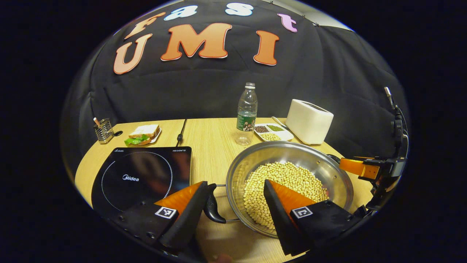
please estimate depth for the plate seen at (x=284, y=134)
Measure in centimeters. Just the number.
46.8
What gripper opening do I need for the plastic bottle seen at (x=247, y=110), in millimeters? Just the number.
59
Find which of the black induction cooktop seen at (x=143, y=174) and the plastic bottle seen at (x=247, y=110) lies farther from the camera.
plastic bottle
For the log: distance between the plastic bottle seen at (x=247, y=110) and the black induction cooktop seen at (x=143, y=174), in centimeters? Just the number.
34.7
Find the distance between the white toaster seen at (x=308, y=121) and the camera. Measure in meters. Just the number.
0.394
